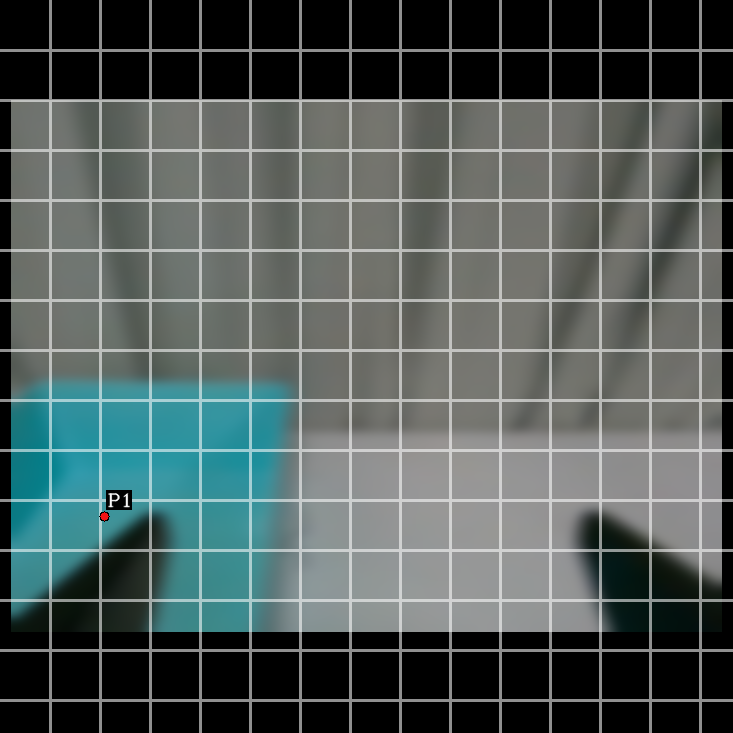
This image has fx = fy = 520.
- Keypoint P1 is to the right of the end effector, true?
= no
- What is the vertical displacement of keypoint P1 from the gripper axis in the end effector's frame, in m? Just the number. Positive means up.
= -0.249
